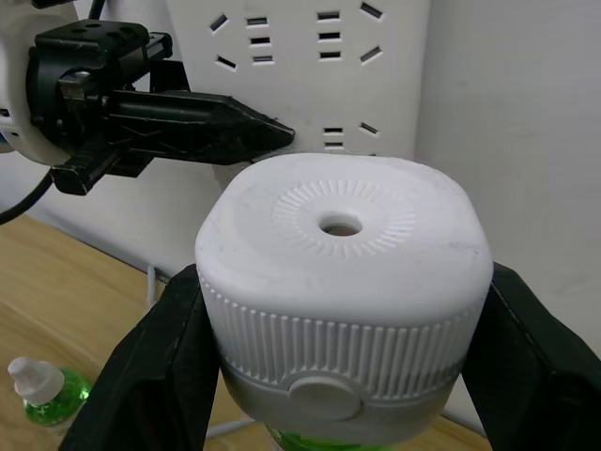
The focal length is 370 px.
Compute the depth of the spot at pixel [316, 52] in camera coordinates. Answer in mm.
133
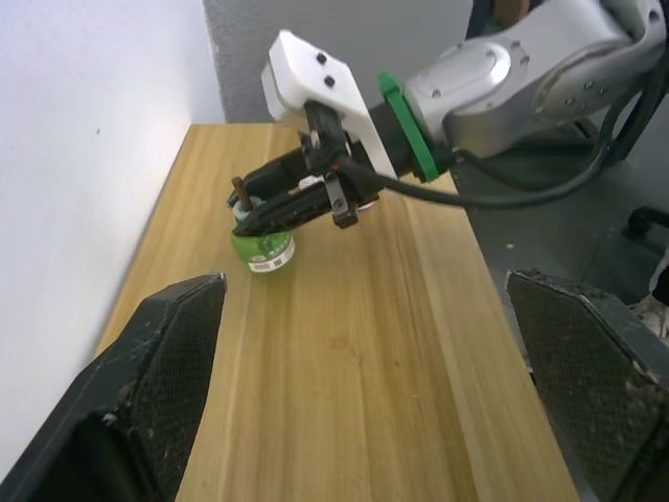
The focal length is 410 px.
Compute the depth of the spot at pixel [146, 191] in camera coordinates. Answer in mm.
366
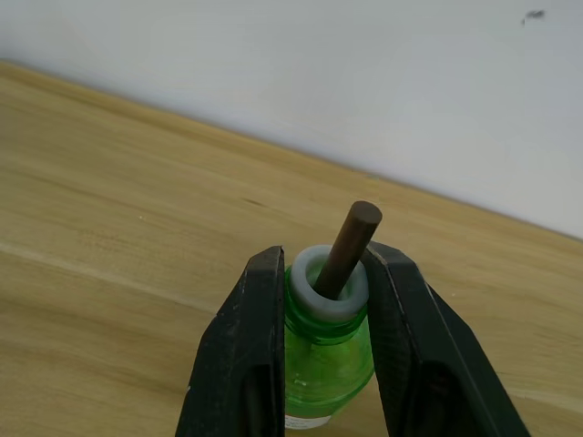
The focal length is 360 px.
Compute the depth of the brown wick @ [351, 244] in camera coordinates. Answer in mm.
76
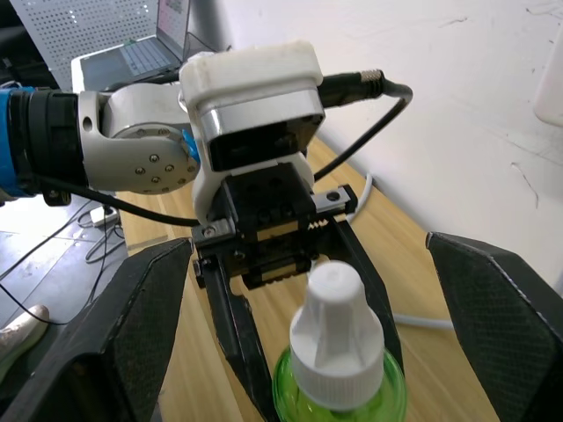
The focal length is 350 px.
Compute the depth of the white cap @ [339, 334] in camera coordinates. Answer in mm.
88
